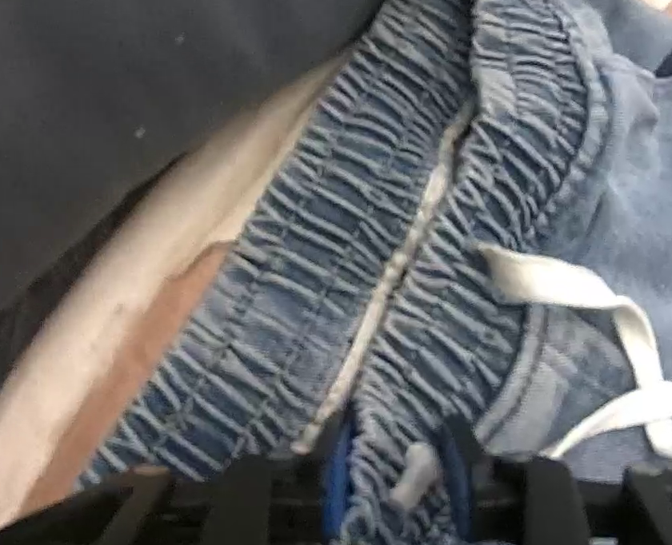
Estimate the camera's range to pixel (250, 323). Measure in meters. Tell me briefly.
Depth: 0.146 meters.
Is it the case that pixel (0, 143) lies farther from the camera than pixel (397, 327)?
no
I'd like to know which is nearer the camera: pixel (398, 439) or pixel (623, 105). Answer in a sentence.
That would be pixel (398, 439).
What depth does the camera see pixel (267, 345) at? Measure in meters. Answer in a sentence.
Its depth is about 0.145 meters.
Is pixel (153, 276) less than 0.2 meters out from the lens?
yes
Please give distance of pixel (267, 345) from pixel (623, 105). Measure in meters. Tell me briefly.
Estimated: 0.133 meters.
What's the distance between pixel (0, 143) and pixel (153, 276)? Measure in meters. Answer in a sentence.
It comes to 0.062 meters.
